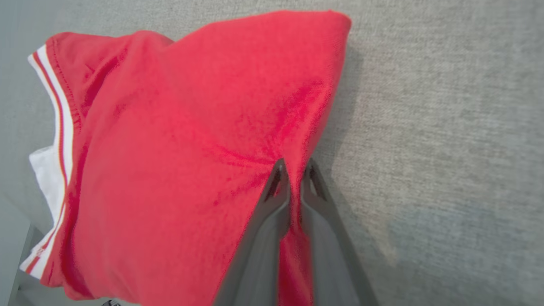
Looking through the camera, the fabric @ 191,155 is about 12.8 cm away.
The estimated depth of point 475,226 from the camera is 8.1 cm.
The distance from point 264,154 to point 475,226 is 8.5 cm.
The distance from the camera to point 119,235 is 14.0 cm.
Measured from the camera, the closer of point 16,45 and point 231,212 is point 231,212.
